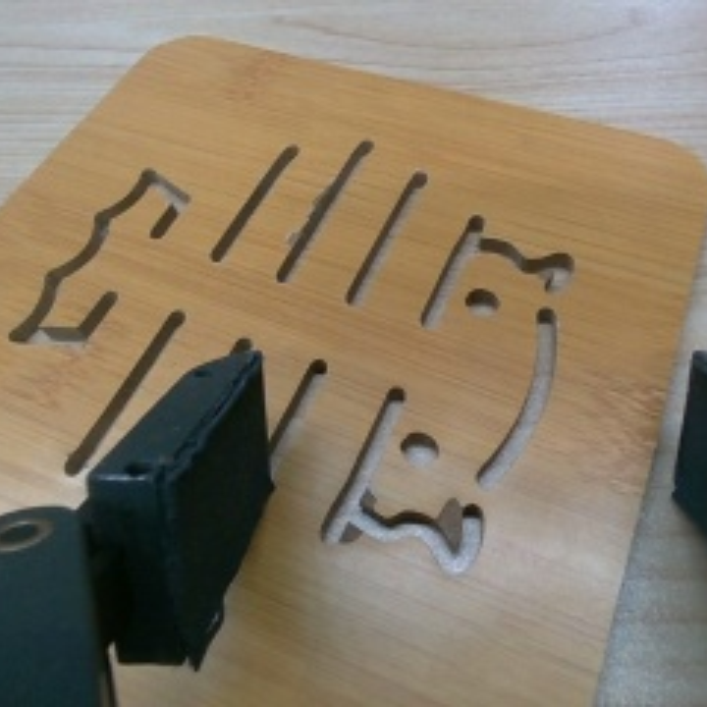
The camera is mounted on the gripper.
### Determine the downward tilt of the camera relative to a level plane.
59°

